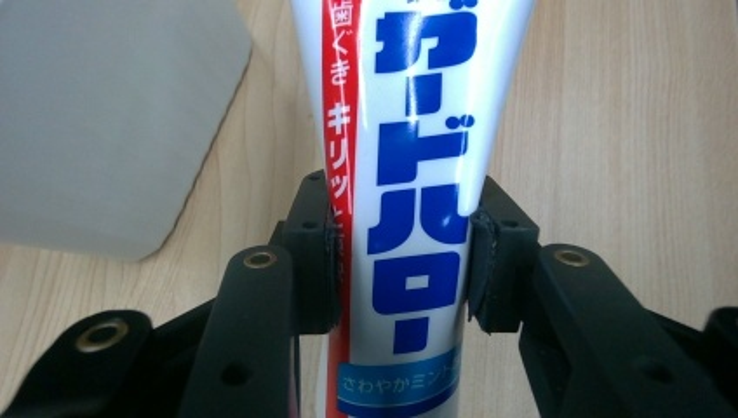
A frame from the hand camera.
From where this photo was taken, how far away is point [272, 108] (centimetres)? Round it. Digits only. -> 20
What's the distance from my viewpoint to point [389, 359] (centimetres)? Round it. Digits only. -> 9
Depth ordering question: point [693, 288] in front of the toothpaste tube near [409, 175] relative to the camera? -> no
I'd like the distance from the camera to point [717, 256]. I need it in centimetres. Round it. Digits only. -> 16
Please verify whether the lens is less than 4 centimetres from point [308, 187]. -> no
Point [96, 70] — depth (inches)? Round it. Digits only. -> 5
